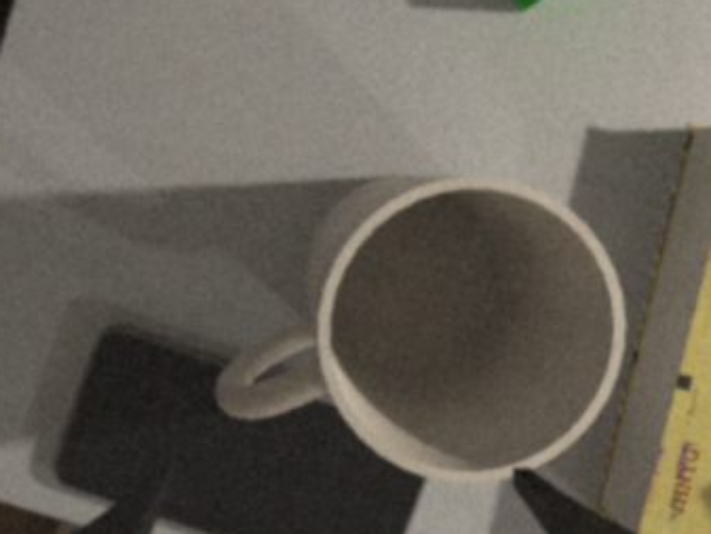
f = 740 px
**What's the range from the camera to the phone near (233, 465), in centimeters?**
It's about 29.8cm away.

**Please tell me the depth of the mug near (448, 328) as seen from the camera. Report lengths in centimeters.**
About 30.3cm from the camera.

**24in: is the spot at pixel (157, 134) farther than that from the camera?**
No.

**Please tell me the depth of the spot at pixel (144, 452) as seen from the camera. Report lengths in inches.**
That's 11.6in.

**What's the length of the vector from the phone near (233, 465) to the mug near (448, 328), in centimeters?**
I'd say 10.2cm.

